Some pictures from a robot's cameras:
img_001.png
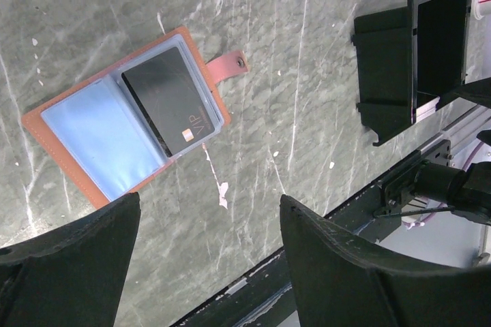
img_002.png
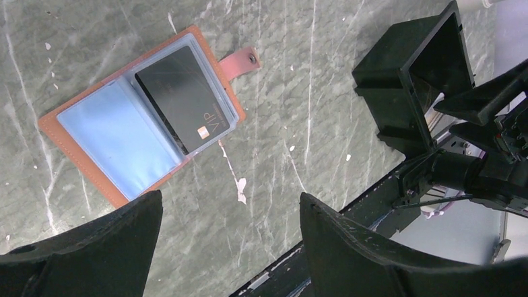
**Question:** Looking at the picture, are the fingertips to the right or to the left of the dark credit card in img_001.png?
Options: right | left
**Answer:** right

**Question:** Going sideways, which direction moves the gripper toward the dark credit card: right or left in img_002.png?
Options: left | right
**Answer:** left

